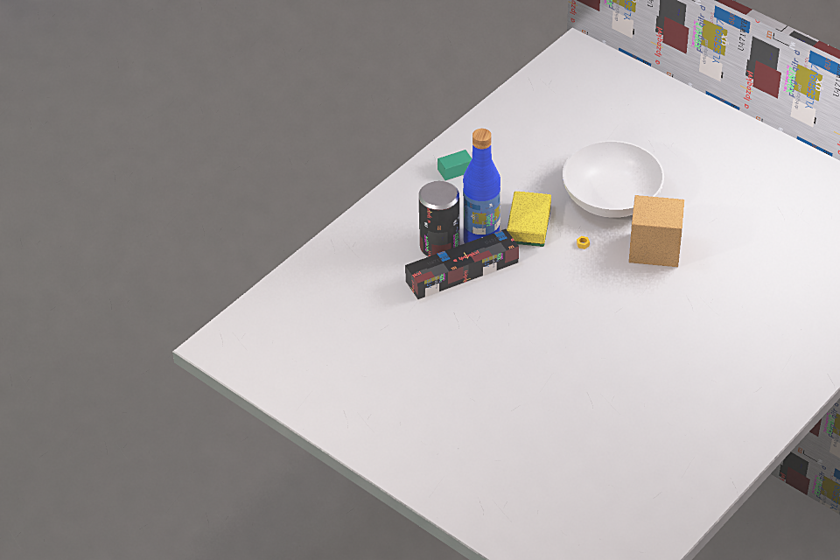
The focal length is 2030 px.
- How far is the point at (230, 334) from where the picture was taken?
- 3.22 m.
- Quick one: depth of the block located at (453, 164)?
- 3.44 m.
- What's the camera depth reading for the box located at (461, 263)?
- 3.26 m.
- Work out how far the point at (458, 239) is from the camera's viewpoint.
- 3.31 m.
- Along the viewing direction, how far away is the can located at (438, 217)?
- 3.25 m.
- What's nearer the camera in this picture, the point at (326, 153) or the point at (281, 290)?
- The point at (281, 290).
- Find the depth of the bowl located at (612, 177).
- 3.45 m.
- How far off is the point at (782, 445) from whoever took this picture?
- 3.04 m.
